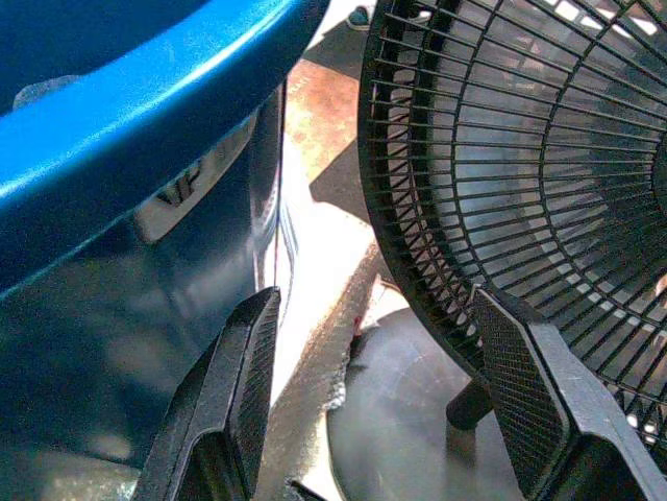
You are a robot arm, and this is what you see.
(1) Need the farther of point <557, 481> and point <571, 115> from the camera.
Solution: Point <571, 115>.
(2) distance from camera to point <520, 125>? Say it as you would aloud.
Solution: Eight inches.
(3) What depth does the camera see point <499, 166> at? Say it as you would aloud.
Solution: Nine inches.
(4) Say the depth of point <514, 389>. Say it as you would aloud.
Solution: Three inches.
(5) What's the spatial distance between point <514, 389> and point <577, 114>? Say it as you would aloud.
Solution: Seven inches.
